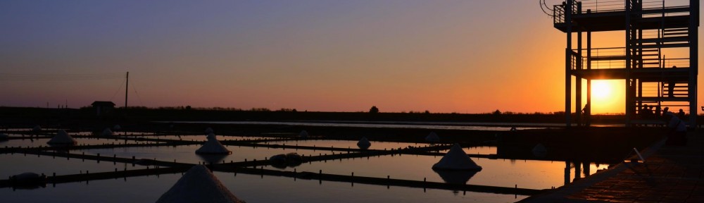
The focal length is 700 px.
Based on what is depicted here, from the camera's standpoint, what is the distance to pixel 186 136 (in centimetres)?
5669

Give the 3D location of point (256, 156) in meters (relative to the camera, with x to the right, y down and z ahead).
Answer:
(-4.91, 2.81, 35.78)

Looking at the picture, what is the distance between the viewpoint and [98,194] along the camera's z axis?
2031cm

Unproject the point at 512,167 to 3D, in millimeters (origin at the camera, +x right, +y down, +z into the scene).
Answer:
(6866, 2810, 29672)

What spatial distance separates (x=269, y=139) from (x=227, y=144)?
6.14 metres

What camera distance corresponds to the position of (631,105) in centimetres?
3816

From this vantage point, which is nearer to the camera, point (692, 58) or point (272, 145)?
point (692, 58)

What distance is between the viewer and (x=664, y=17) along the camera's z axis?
122 ft

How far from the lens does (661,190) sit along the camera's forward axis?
458 inches

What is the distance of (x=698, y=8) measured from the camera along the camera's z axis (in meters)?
37.9

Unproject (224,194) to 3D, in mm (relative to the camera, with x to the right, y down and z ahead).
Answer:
(-2675, 1949, 14633)

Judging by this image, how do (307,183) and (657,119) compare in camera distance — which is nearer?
(307,183)

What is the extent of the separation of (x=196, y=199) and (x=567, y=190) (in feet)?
24.0

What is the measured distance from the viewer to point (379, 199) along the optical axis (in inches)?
767

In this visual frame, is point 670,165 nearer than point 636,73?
Yes

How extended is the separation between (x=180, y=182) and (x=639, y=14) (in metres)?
31.1

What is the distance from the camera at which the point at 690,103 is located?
36.3m

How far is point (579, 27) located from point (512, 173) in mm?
17369

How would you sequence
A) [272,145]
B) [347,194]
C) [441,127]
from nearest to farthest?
1. [347,194]
2. [272,145]
3. [441,127]

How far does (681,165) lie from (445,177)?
9.97 metres

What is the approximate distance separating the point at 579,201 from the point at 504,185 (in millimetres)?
13161

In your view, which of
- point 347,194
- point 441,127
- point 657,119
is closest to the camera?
point 347,194

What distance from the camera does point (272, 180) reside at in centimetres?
2380
